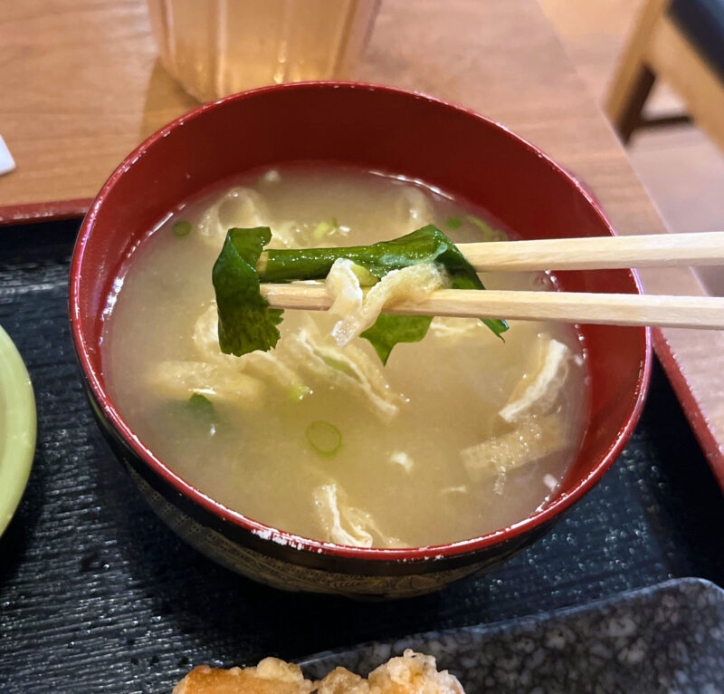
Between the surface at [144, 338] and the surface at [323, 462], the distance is 2 inches.
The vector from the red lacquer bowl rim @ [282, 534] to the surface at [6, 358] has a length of 3 inches.
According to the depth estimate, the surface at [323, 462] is 9 inches from the camera.
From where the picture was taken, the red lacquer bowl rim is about 8 inches away.
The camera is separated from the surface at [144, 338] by 10 inches.
